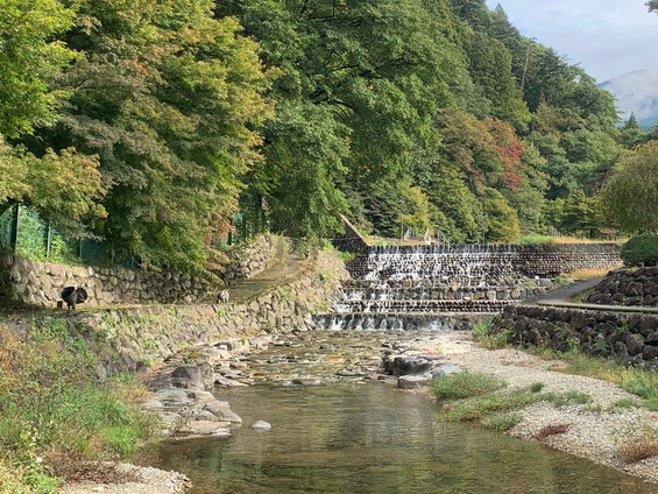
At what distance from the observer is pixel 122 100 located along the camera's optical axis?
14.0 metres

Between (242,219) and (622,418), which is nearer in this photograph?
(622,418)

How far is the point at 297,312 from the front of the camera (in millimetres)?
27694

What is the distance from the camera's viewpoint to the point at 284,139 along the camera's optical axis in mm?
22135

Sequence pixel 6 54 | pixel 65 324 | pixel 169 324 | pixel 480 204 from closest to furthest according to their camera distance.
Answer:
1. pixel 6 54
2. pixel 65 324
3. pixel 169 324
4. pixel 480 204

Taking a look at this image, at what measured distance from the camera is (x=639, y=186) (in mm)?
30271

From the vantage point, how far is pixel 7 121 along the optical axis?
346 inches

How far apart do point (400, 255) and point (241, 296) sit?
14.6 meters

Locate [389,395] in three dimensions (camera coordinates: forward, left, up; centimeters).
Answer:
(1514, -123, -285)

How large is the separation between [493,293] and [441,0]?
33.6 m

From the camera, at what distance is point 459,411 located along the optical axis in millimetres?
12774

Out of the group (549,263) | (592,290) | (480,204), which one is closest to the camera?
(592,290)

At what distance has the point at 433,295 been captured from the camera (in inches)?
1222

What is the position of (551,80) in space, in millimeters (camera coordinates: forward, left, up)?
(72984, -22476, 16731)

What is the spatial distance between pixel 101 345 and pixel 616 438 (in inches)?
395

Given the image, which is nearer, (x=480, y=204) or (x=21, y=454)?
(x=21, y=454)

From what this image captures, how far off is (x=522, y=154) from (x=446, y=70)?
3400 centimetres

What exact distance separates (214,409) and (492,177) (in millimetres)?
45063

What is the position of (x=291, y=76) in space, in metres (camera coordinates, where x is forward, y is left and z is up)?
(22.70, 1.09, 5.15)

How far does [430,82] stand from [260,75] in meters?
9.46

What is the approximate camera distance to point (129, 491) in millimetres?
8185

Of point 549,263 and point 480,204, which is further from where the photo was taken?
point 480,204

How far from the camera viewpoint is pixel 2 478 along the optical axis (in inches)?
290
